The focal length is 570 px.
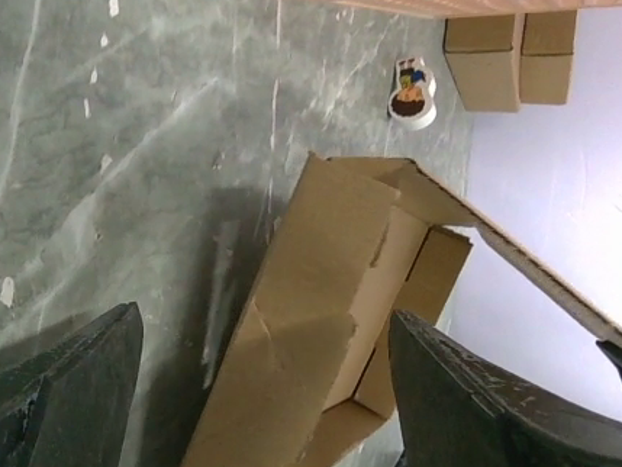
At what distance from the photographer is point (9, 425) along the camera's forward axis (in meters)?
0.077

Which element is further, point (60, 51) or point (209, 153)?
point (209, 153)

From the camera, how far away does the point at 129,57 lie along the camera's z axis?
0.162 metres

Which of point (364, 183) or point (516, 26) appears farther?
point (516, 26)

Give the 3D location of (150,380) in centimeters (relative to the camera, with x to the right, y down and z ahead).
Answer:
(-5.3, 4.9, 18.4)

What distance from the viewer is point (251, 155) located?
234 mm

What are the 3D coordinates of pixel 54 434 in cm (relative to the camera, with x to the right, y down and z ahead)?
(-4.3, 3.4, 9.2)

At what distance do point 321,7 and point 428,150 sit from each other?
284 mm

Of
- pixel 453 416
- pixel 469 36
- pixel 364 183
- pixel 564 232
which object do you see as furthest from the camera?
pixel 564 232

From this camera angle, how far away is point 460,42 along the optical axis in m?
0.552

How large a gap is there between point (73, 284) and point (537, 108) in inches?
30.69

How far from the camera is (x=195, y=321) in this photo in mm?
206

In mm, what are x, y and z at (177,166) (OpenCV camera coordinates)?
(-45, -22, 188)

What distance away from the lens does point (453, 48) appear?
55.6 cm

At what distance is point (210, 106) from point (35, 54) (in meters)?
0.077

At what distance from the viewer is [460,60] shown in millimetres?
571

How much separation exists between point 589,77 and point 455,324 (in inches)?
15.23

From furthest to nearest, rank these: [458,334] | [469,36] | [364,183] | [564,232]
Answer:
[458,334], [564,232], [469,36], [364,183]

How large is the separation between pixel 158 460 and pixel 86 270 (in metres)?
0.080

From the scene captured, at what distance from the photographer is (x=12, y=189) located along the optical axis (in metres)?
0.129

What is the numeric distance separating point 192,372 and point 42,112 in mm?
110

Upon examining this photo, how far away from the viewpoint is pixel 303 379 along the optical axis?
6.79 inches

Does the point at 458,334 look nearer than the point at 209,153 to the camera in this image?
No
